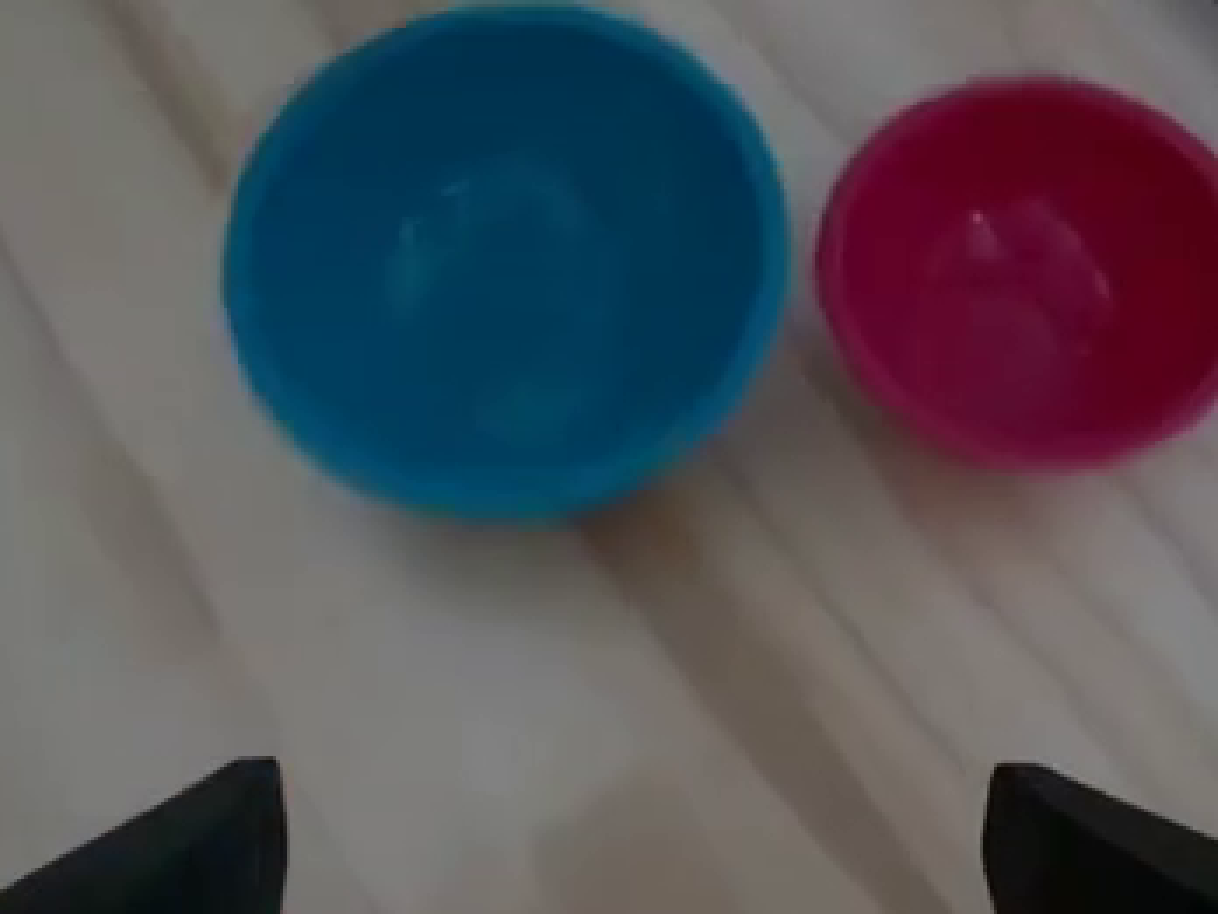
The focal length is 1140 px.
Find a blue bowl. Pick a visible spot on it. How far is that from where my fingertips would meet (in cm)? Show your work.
Where the fingertips would meet: pixel (640, 804), depth: about 10.9 cm
Blue bowl: pixel (505, 253), depth: about 36.4 cm
Forward = object depth - fingertip depth = 36.4 - 10.9 = 25.5 cm
Right of the fingertips: about -1.8 cm
Down from the fingertips: about -13.2 cm
Distance = sqrt(forward^2 + right^2 + down^2) = sqrt(25.5^2 + (-1.8)^2 + (-13.2)^2) = 28.8 cm
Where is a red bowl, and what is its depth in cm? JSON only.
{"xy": [1034, 257], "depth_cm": 33.7}
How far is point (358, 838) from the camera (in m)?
0.337
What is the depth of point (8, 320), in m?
0.388
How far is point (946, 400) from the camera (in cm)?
33.8
